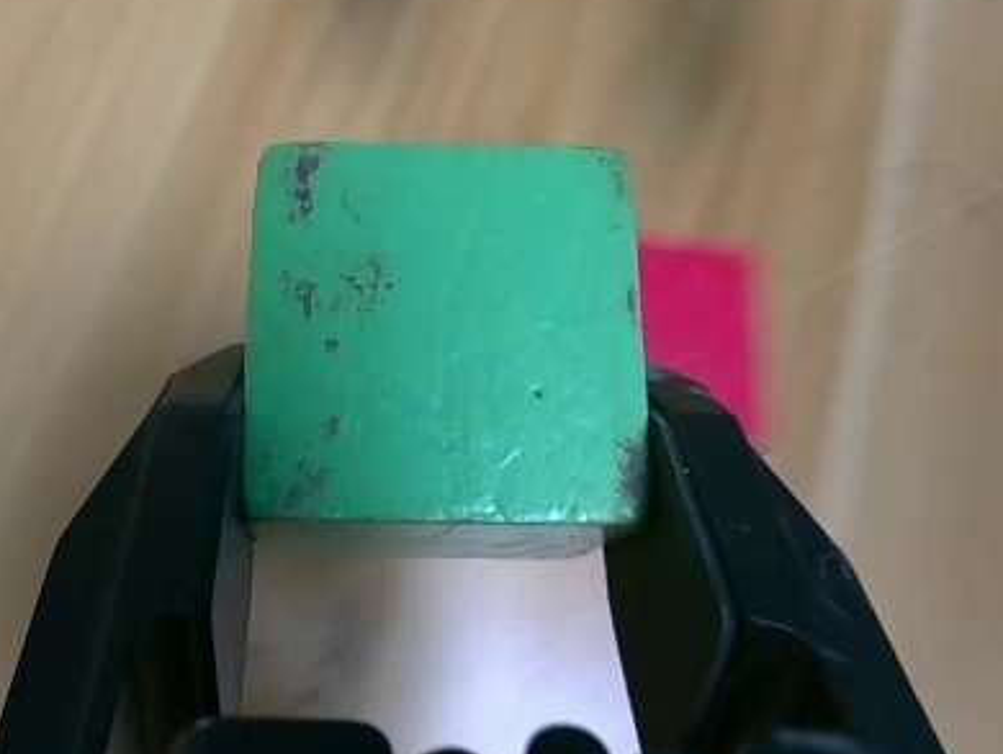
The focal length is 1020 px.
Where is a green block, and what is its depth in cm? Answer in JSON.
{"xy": [443, 335], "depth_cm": 10.1}
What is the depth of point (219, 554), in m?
0.085
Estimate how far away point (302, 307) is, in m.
0.102
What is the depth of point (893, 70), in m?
0.251
